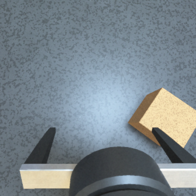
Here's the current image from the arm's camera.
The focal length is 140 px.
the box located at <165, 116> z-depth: 9.2 inches.
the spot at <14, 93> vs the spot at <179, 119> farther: The spot at <14, 93>.
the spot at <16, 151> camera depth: 10.4 inches.
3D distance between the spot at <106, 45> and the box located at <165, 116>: 7.4 inches.
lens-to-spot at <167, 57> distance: 12.7 inches.
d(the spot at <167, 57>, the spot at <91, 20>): 7.3 inches.
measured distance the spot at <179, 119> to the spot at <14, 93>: 12.0 inches.
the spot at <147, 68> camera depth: 12.4 inches.
